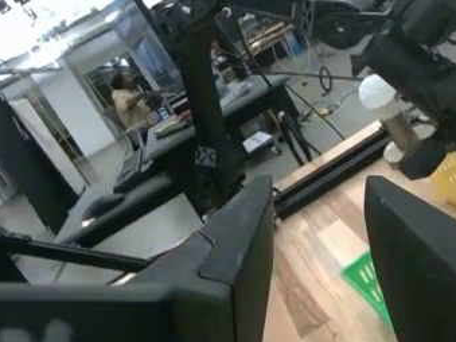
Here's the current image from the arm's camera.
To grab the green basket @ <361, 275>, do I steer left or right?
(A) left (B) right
(B)
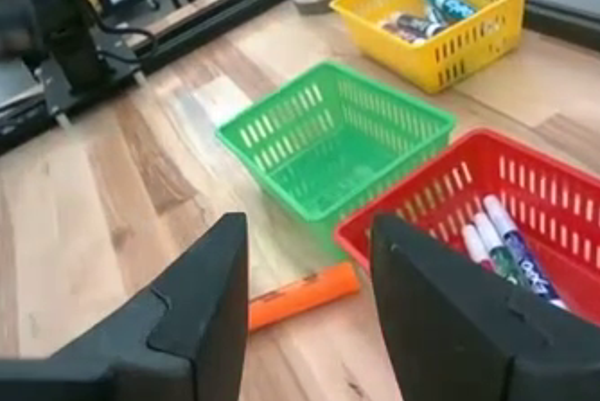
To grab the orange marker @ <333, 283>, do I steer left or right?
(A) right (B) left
(A)
